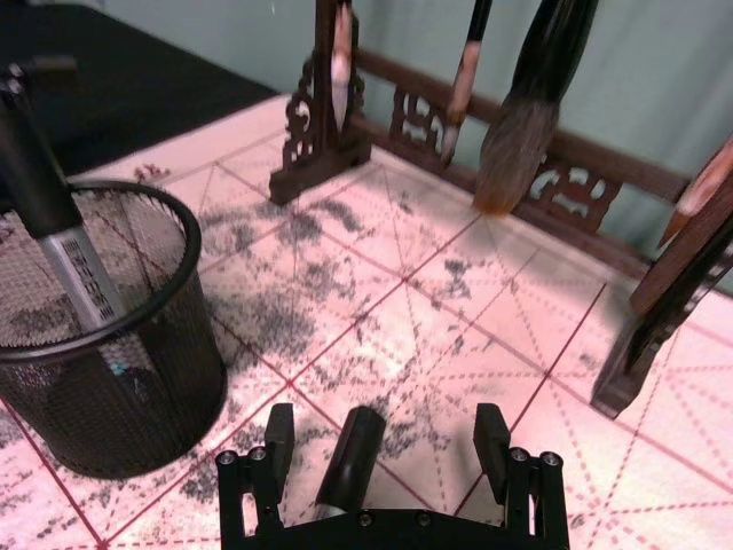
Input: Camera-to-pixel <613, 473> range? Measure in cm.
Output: I'd estimate 21.1 cm.
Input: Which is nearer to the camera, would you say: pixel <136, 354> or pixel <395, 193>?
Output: The nearer one is pixel <136, 354>.
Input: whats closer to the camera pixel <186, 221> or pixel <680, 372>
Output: Pixel <186, 221> is nearer the lens.
